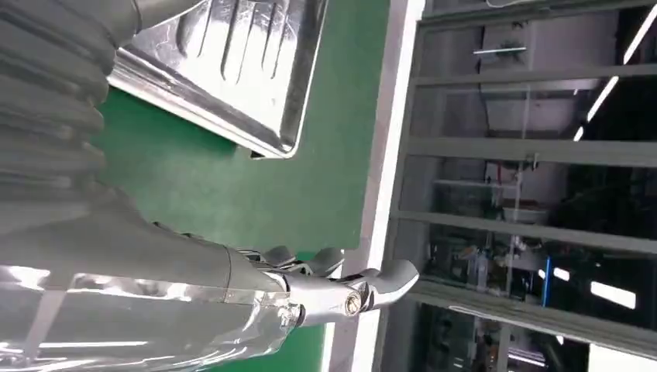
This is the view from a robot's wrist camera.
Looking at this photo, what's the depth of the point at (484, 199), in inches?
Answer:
about 105.0 inches
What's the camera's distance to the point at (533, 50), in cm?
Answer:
about 257.0 centimeters
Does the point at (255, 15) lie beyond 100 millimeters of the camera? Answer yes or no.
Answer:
yes
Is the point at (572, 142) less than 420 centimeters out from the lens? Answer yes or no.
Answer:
yes
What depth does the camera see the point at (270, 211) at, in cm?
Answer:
about 47.5 centimeters
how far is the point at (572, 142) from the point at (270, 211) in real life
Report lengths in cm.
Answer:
about 261.3 centimeters
